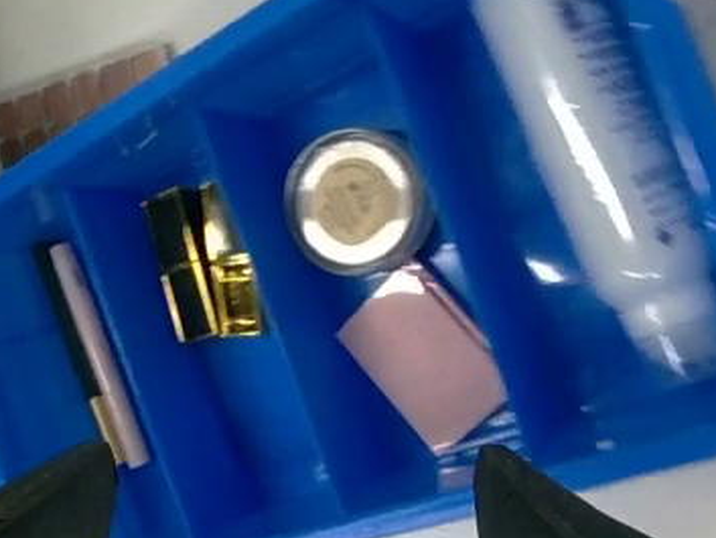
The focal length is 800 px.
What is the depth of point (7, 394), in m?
0.41
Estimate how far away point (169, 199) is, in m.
0.38
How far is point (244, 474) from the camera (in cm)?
39.9
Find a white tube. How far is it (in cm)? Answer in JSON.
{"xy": [603, 155], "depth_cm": 27.3}
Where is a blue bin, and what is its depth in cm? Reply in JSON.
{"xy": [284, 455], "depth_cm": 39.9}
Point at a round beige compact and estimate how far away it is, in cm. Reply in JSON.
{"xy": [360, 220], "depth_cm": 33.5}
